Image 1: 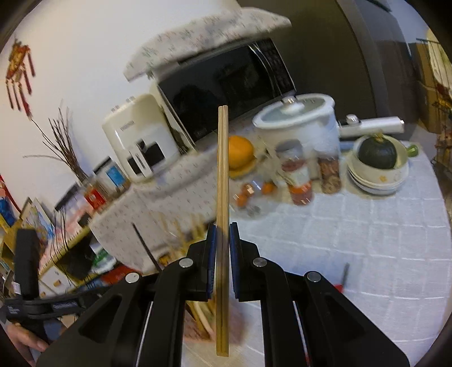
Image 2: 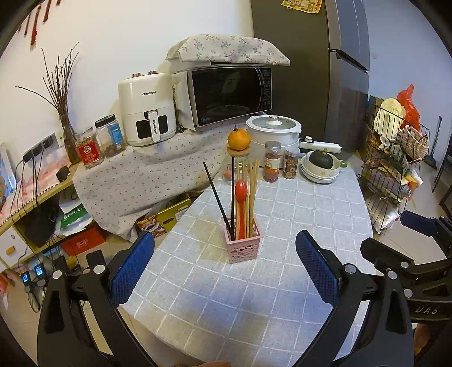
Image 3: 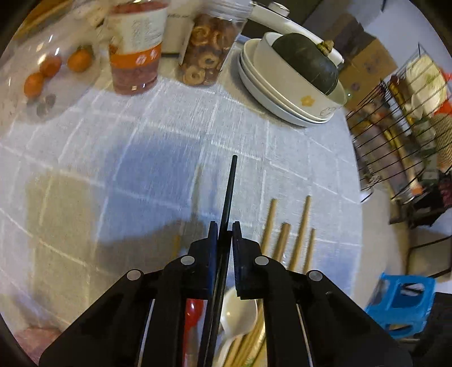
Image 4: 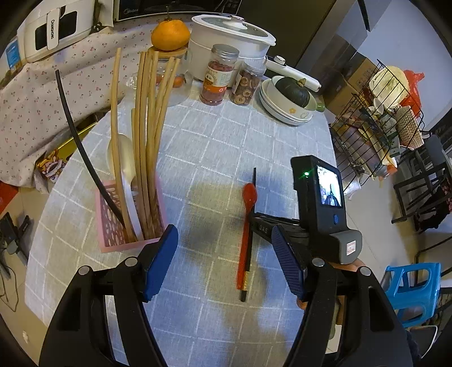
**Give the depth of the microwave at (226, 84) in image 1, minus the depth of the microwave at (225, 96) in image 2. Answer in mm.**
-193 mm.

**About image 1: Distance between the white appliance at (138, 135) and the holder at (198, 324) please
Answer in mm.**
564 mm.

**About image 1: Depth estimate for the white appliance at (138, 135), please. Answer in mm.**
527 mm.

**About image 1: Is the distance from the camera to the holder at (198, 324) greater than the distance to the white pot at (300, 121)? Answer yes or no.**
No.

